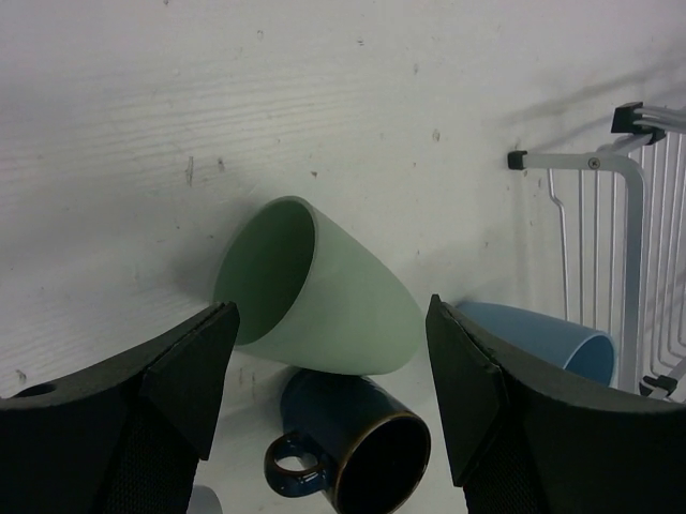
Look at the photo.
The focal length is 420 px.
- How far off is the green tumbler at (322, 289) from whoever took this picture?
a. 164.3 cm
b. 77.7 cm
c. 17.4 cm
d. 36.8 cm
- c. 17.4 cm
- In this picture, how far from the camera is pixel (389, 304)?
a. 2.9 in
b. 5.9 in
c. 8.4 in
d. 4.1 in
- c. 8.4 in
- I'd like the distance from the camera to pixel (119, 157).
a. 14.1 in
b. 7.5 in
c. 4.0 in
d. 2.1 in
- b. 7.5 in
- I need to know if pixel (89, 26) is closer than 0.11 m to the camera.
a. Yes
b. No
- b. No
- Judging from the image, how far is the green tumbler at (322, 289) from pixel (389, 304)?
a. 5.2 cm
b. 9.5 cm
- a. 5.2 cm
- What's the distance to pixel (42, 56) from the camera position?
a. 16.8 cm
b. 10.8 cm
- a. 16.8 cm
